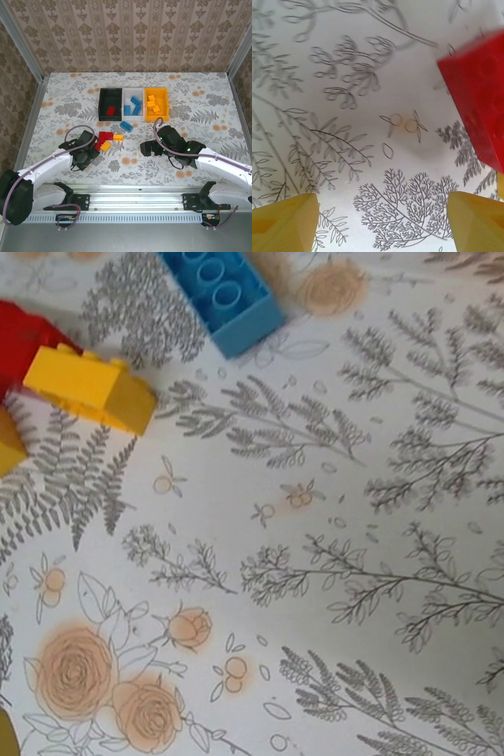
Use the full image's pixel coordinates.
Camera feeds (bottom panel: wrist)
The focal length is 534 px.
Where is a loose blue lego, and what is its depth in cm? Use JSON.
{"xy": [218, 282], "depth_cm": 23.0}
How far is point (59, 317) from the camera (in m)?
0.284
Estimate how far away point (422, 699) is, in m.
0.187
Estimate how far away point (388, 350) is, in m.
0.222
